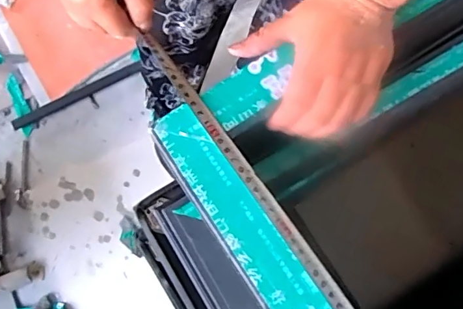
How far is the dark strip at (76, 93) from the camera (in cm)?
128.6
